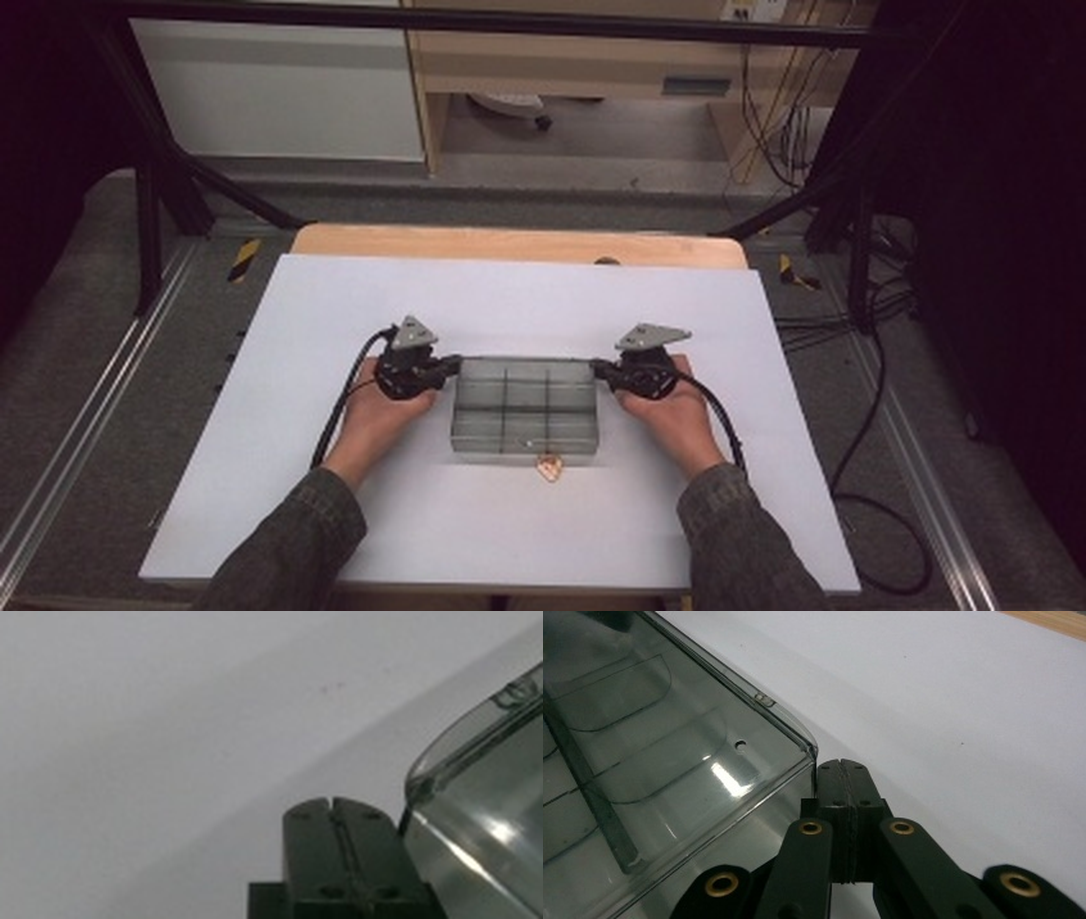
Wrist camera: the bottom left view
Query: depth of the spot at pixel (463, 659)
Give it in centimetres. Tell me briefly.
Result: Depth: 18.0 cm.
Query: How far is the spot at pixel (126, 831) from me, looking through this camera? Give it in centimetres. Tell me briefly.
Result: Somewhere near 13.3 cm.
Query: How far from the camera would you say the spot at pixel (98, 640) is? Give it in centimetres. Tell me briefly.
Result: That's 17.5 cm.
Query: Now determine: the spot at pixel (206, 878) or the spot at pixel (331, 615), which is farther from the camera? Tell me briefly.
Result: It would be the spot at pixel (331, 615).
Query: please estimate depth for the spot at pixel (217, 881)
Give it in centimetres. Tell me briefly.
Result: Roughly 12.7 cm from the viewpoint.
